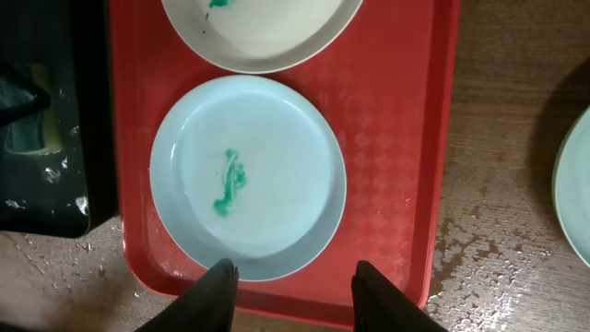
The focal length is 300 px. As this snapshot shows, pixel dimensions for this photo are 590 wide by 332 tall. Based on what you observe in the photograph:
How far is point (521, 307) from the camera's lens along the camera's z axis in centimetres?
25.0

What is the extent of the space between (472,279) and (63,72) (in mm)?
455

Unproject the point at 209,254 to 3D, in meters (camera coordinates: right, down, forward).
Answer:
(-0.082, 0.090, 0.297)

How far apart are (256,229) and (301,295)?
0.257 ft

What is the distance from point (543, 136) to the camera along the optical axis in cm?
23.0

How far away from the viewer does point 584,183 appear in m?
0.22

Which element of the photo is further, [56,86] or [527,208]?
[56,86]

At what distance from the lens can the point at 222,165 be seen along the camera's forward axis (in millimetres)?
290

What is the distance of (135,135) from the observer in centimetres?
30.4

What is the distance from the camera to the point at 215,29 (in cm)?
27.5

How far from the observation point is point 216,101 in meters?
0.28

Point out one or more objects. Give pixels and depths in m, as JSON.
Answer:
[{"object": "table", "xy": [516, 267], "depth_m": 0.247}, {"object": "mint-blue plate", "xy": [246, 175], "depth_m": 0.286}, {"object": "white plate", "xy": [263, 27], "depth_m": 0.266}]

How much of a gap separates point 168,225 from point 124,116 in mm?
117

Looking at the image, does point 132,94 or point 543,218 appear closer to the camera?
point 543,218

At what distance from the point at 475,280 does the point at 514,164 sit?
0.341 feet

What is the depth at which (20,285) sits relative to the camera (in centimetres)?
38.2

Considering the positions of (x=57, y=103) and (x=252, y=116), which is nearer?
(x=252, y=116)

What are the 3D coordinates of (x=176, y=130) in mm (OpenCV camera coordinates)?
(-113, -34, 291)
